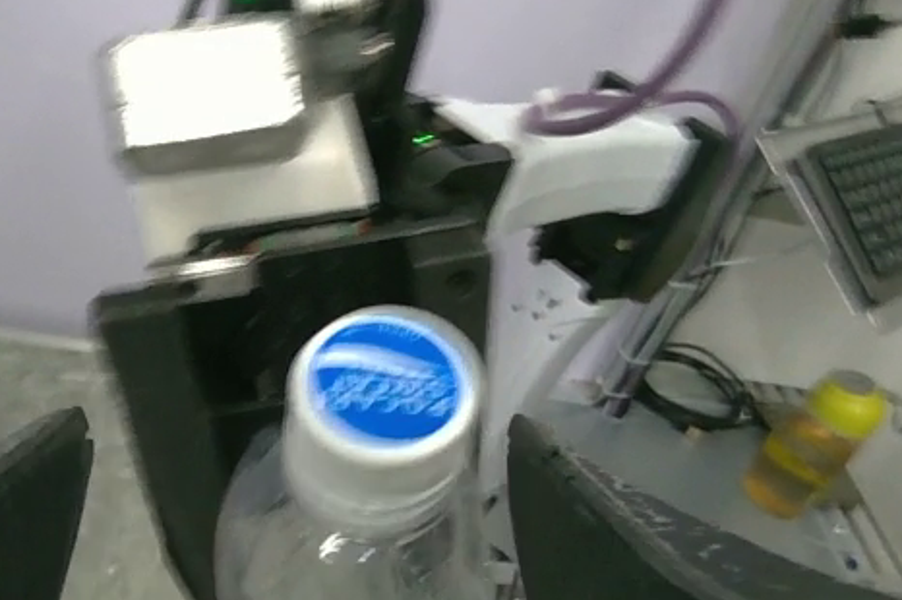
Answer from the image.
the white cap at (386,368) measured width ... 30 millimeters.
